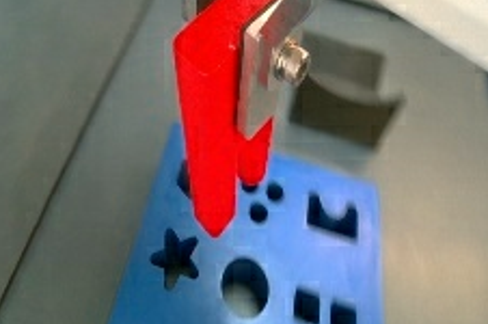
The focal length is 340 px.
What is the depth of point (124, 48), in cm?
50.0
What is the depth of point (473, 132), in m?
0.460
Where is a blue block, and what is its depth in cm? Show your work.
Location: (305, 243)
Opposite edges: (124, 280), (381, 280)
Size in the image = 381 - 124 = 257 px
Real size ~ 23.6 cm
Depth = focal length * real size / size in the image = 340 * 23.6 / 257 = 31.2 cm
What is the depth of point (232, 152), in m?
0.153
